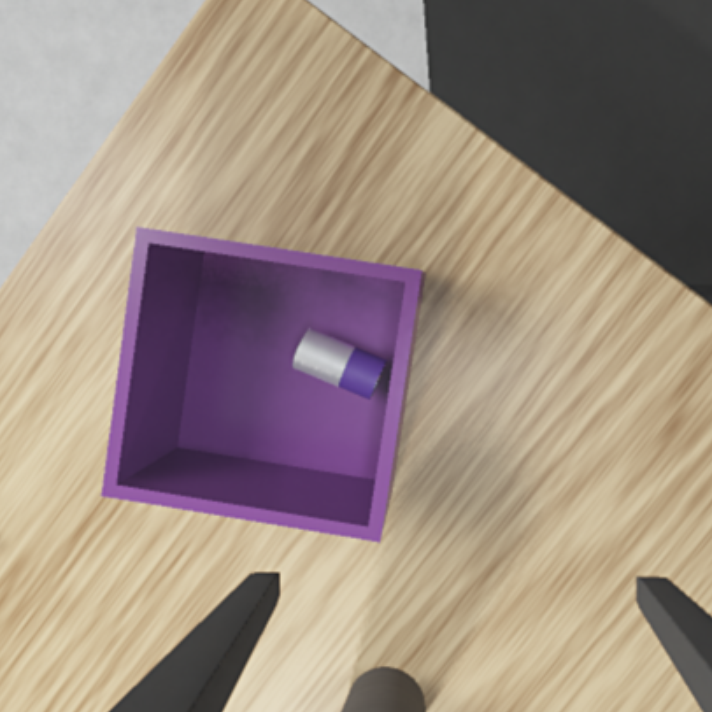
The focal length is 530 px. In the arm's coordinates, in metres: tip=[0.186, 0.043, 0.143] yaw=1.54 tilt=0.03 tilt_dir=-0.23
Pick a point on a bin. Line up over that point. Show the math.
Bin: at (241, 388)
Spot straight below the gripper: (447, 391)
Error right in the image ≈ -0.130 m
Error up in the image ≈ 0.003 m
Image right, in the arm's axes = (cos(yaw), sin(yaw)) = (cos(1.54), sin(1.54)) = (0.031, 1.000)
Image up, in the arm's axes = (-sin(yaw), cos(yaw)) = (-1.000, 0.031)
Move = error right × image right + error up × image up = -0.130 × (0.031, 1.000) + 0.003 × (-1.000, 0.031) = (-0.007, -0.130) m
New position = tip + move = (0.186, 0.043) + (-0.007, -0.130) = (0.179, -0.087) m
Distance to move = √((-0.007)² + (-0.130)²) = 0.130 m
Lined up already (within 0.02 m)? 0.130 ≥ 0.02, so no
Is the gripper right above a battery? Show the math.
Battery: at (339, 363)
Spot straight below the gripper: (447, 391)
Error right in the image ≈ -0.063 m
Error up in the image ≈ 0.022 m
Image right, in the arm's axes = (cos(yaw), sin(yaw)) = (cos(1.54), sin(1.54)) = (0.031, 1.000)
Image up, in the arm's axes = (-sin(yaw), cos(yaw)) = (-1.000, 0.031)
Move = error right × image right + error up × image up = -0.063 × (0.031, 1.000) + 0.022 × (-1.000, 0.031) = (-0.024, -0.062) m
New position = tip + move = (0.186, 0.043) + (-0.024, -0.062) = (0.162, -0.019) m
Distance to move = √((-0.024)² + (-0.062)²) = 0.066 m
Lined up (within 0.02 m)? 0.066 ≥ 0.02, so no
